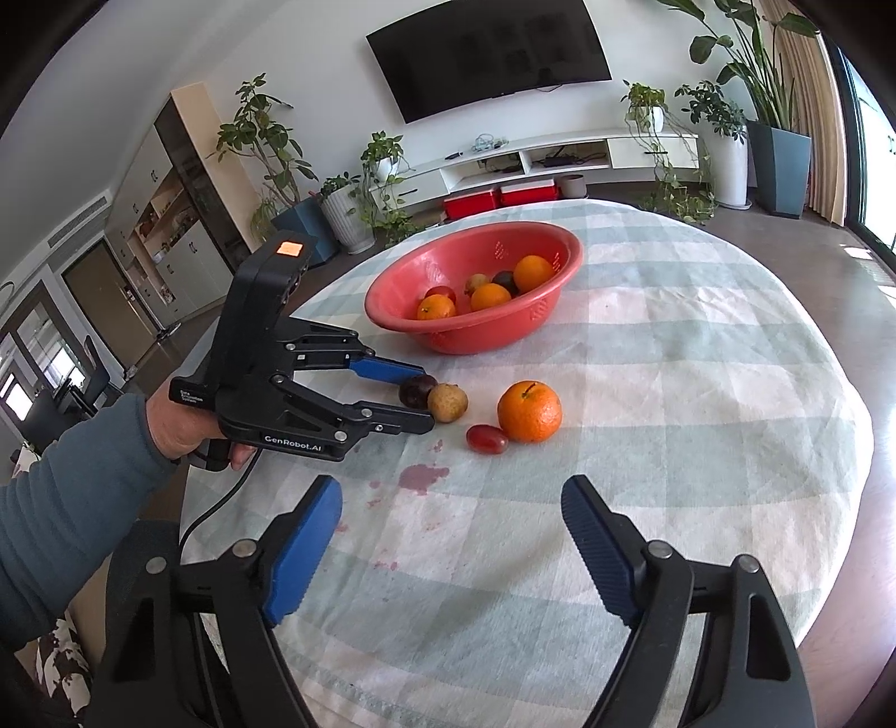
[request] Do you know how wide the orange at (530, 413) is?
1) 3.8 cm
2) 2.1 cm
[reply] 1
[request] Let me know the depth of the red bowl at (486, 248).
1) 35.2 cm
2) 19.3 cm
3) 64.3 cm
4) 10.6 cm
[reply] 1
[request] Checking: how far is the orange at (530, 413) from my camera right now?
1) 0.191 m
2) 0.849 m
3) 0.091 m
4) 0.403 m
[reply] 1
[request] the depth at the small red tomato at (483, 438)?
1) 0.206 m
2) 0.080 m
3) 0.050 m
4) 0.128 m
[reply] 1
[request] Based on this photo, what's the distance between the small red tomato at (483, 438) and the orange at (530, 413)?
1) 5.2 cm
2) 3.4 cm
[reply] 2
